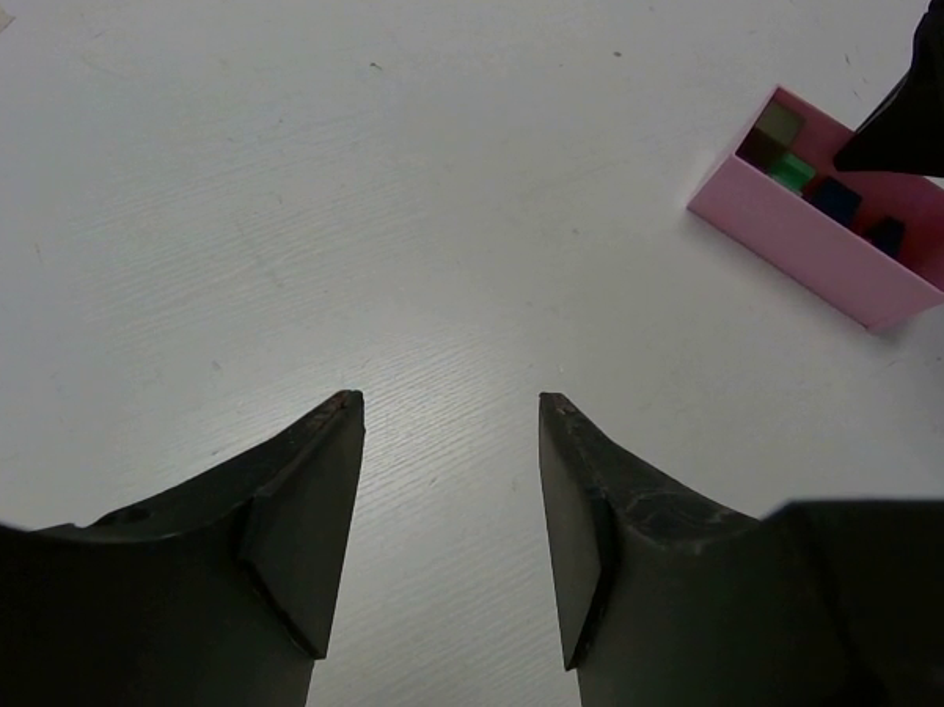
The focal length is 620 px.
Prompt: Laying a cloth over one half of the frame, left or right, which half leaves the part of the pink tray at column 881, row 291 covered?
Response: right

Prompt: Which vertical line of a 3x3 composition grid lies closer to the green block at column 790, row 172: right or left?
Response: right

